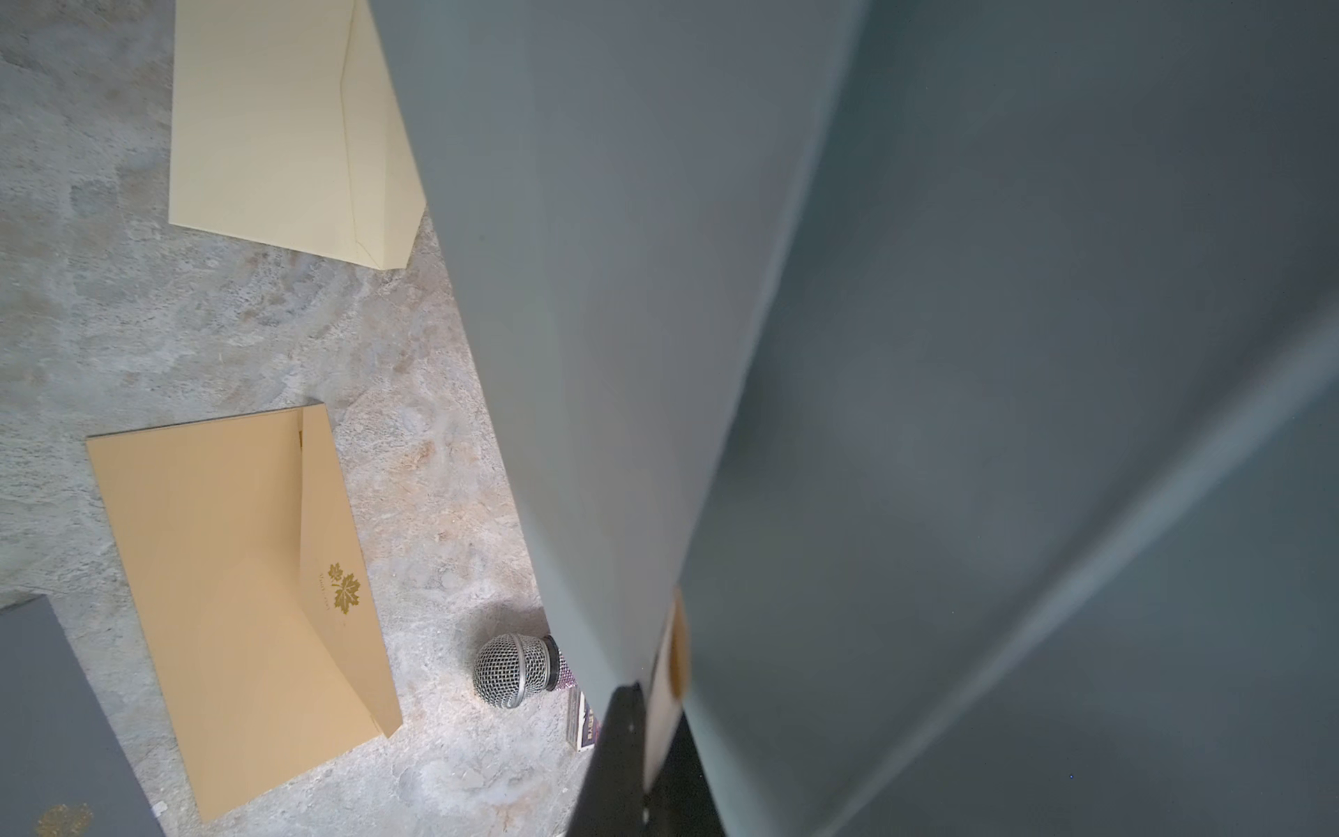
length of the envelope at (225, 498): 8.5 in
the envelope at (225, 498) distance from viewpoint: 11.0 in
